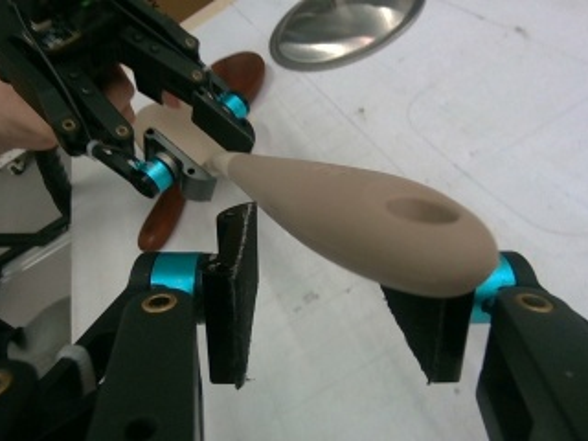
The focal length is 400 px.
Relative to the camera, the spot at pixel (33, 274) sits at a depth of 140.3 cm.
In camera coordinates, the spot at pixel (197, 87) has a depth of 20.0 cm.
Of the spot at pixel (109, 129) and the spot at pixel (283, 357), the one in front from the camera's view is the spot at pixel (109, 129).
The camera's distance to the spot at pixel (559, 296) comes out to 17.5 cm.
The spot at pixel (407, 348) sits 18.6 cm from the camera.
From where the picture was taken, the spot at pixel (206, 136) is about 20.9 cm away.
